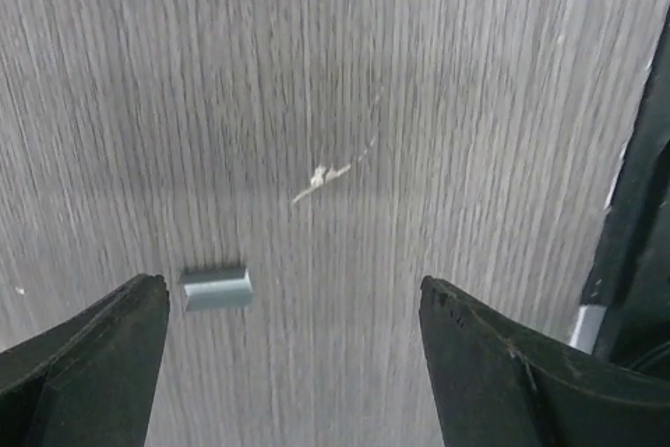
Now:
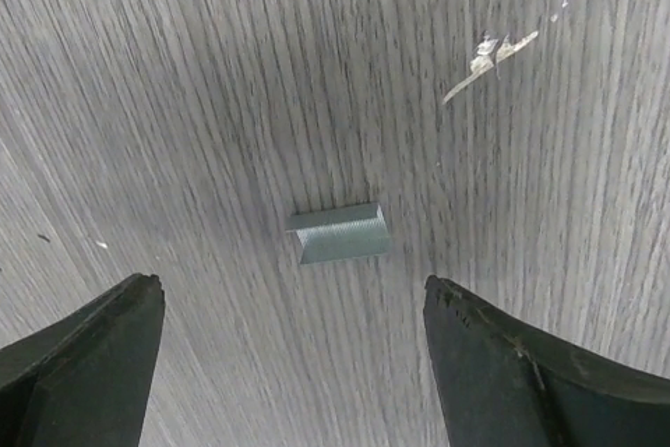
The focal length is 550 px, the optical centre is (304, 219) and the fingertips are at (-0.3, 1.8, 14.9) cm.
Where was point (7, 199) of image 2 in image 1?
out of view
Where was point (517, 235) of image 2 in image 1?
[340, 296]
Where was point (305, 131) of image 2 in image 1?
[198, 214]
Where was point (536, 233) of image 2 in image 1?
[353, 296]
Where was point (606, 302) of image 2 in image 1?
[401, 346]
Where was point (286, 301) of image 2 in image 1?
[171, 342]
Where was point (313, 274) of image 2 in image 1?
[194, 320]
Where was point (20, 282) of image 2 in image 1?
out of view
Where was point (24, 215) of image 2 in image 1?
out of view
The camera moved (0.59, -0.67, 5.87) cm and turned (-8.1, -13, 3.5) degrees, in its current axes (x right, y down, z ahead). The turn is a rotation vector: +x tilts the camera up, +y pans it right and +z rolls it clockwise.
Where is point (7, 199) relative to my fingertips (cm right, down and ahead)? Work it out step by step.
Match in image 1: out of view, so can't triangulate
Estimated depth ≈ 16.9 cm
Right of the camera = (x - centre x) · depth / focal length = (7 - 304) · 16.9 / 550 = -9.1 cm
Down from the camera = (y - centre y) · depth / focal length = (199 - 219) · 16.9 / 550 = -0.6 cm
Offset = (right, down, depth) - fingertips = (-9.1, -0.6, 16.9) - (-0.3, 1.8, 14.9) = (-8.8, -2.4, 2.0) cm
Between the fingers? no
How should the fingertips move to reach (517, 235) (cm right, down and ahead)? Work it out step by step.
Match in image 1: (340, 296)
Lens distortion: small
Corrected for the turn = (340, 296) rotated by (8.1, 13, -3.5) degrees = (471, 213)
Parallax in x = 471 - 517 = -46 px
Pixels from centre = 471 - 304 = 167 px
Depth = (focal length · move right - pixels from centre · move ahead) / parallax = (550 · 0.59 - 167 · 5.87) / (-46) = (324.5 - 980.29) / (-46) = -655.79 / (-46) = 14.3 cm
Right of the camera = (x - centre x) · depth / focal length = (517 - 304) · 14.3 / 550 = 5.5 cm
Down from the camera = (y - centre y) · depth / focal length = (235 - 219) · 14.3 / 550 = 0.4 cm
Offset = (right, down, depth) - fingertips = (5.5, 0.4, 14.3) - (-0.3, 1.8, 14.9) = (5.8, -1.4, -0.6) cm
Between the fingers? no
